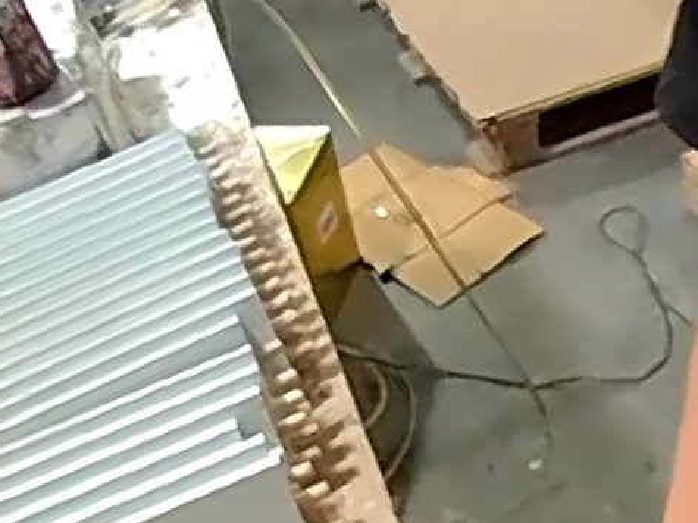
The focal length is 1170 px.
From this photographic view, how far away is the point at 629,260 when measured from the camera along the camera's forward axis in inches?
81.06

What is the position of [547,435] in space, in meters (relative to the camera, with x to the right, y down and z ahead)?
(0.296, 0.259, 1.745)

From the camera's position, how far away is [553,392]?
1.825 metres

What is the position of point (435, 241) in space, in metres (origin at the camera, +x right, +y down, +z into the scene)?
(0.162, -0.037, 2.176)

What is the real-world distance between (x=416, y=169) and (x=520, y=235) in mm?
317

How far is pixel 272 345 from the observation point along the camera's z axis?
2.316 feet

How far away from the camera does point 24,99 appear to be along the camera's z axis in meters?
0.903

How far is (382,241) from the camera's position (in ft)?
7.206

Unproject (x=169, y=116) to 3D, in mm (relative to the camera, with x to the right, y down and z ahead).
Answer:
(-160, -130, 1047)

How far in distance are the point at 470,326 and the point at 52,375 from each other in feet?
4.369

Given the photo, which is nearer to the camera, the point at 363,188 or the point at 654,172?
the point at 654,172

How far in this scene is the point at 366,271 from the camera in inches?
84.86

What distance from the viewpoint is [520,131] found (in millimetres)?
2261

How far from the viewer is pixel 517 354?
6.247 feet

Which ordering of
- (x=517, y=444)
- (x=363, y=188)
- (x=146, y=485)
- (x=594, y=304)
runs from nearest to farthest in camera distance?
(x=146, y=485) → (x=517, y=444) → (x=594, y=304) → (x=363, y=188)

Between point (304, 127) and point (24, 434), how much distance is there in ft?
4.751

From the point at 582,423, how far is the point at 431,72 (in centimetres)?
122.0

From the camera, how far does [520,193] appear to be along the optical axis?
2.267m

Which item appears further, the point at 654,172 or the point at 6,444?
the point at 654,172

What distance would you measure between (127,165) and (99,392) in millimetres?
239

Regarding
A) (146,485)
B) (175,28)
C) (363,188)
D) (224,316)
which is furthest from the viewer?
(363,188)

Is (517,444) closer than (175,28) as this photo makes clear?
No

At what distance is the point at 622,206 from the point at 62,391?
1636 mm
